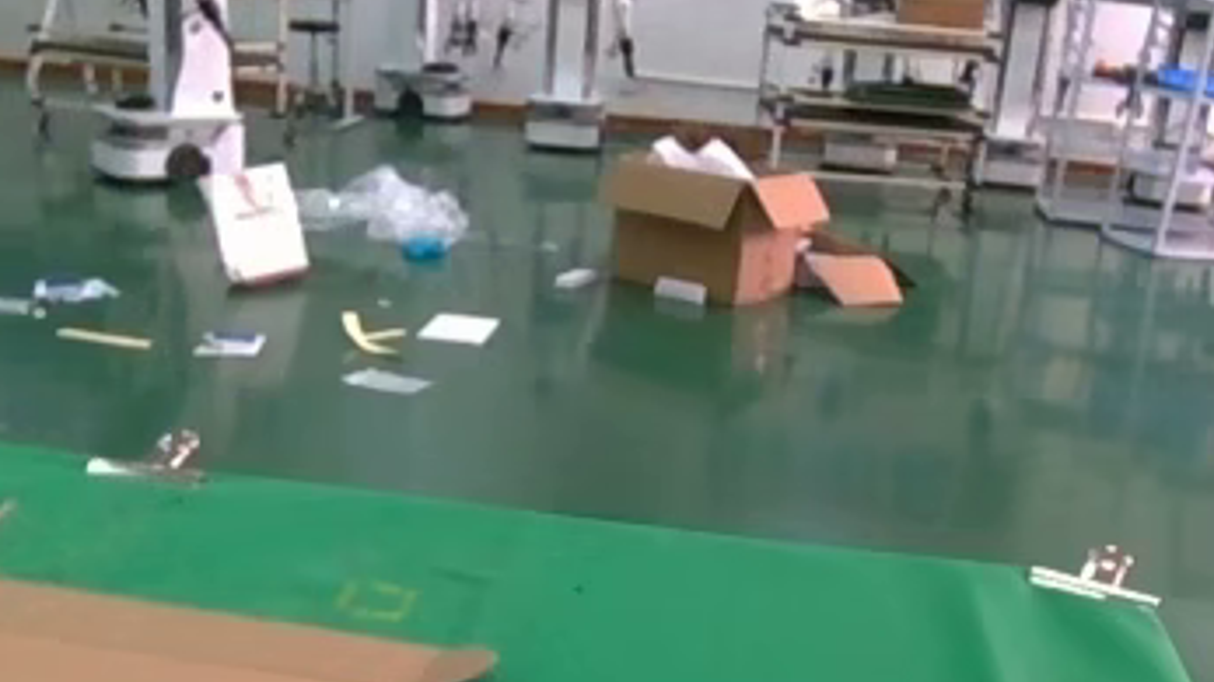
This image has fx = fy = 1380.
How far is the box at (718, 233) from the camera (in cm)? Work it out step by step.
Actual span ≈ 64.0 cm
Edges: (616, 220), (800, 244)
Apparent span = √((800 - 616)² + (244 - 220)²) = 186 px
Depth = focal length · actual span / apparent span = 1380 · 64.0 / 186 = 474.8 cm
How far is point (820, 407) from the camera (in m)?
3.675
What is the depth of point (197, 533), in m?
0.806
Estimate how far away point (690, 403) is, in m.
3.615
